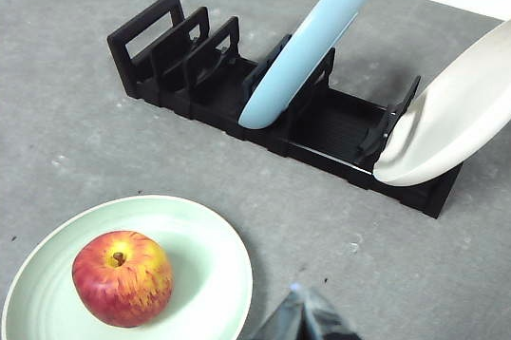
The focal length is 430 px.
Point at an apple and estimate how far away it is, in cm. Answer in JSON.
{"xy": [122, 271], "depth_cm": 31.9}
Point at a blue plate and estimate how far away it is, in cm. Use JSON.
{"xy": [332, 14], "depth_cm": 34.2}
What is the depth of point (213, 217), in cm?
40.9
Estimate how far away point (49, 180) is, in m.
0.454
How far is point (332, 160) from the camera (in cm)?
45.8
